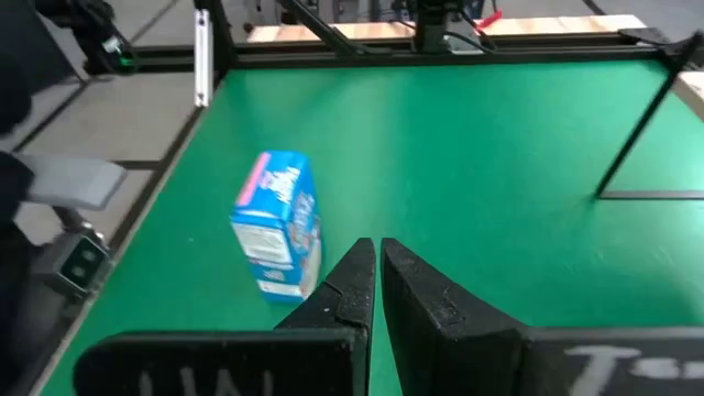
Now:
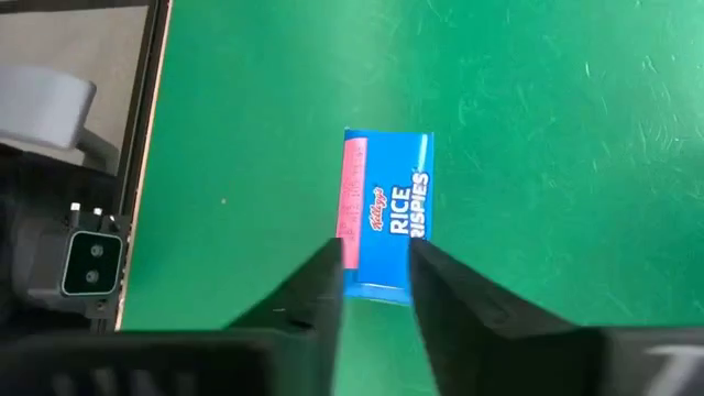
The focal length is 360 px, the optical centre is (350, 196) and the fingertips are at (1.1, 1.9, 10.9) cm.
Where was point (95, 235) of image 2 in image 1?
[92, 245]
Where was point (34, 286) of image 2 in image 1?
[38, 264]
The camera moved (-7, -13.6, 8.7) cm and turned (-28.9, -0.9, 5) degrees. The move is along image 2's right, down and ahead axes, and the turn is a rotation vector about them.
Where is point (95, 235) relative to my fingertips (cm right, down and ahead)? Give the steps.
Same point in image 1: (92, 245)
Lens distortion: small
With the camera's turn undone = (92, 245) rotated by (28.9, 0.9, -5) degrees = (86, 82)
Disparity in y = 82 − 235 = -153 px
Pixels from centre = 82 − 196 = -114 px
Depth = (focal length × move down − pixels from centre × move ahead) / disparity = (360 × (-13.6) − (-114) × 8.7) / (-153) = (-4896 − (-991.8)) / (-153) = -3904.2 / (-153) = 25.5 cm
Right of the camera ≈ -18.3 cm
Down from the camera ≈ 2.8 cm
From the fingertips = (right, down, depth) − fingertips = (-18.3, 2.8, 25.5) − (1.1, 1.9, 10.9) = (-19.4, 0.9, 14.6) cm
Between the fingers? no
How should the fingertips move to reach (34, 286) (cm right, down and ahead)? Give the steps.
Same point in image 1: (38, 264)
Lens distortion: small
With the camera's turn undone = (38, 264) rotated by (28.9, 0.9, -5) degrees = (42, 106)
Disparity in y = 106 − 286 = -180 px
Pixels from centre = 106 − 196 = -90 px
Depth = (focal length × move down − pixels from centre × move ahead) / disparity = (360 × (-13.6) − (-90) × 8.7) / (-180) = (-4896 − (-783)) / (-180) = -4113 / (-180) = 22.9 cm
Right of the camera ≈ -20.4 cm
Down from the camera ≈ 5.8 cm
From the fingertips = (right, down, depth) − fingertips = (-20.4, 5.8, 22.9) − (1.1, 1.9, 10.9) = (-21.5, 3.9, 12.0) cm
Between the fingers? no
